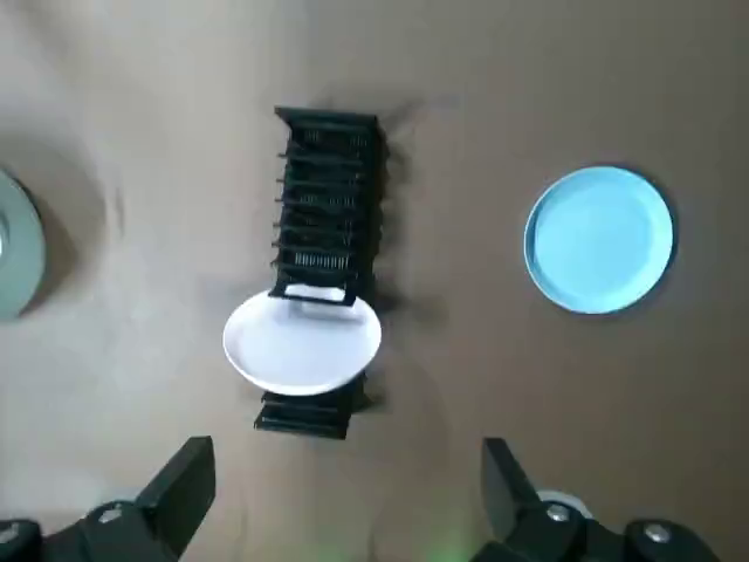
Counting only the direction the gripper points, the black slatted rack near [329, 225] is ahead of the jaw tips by 16.8 inches.
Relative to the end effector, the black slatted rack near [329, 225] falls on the left.
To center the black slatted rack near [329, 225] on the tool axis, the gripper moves 2.0 inches to the left and 3.1 inches up.
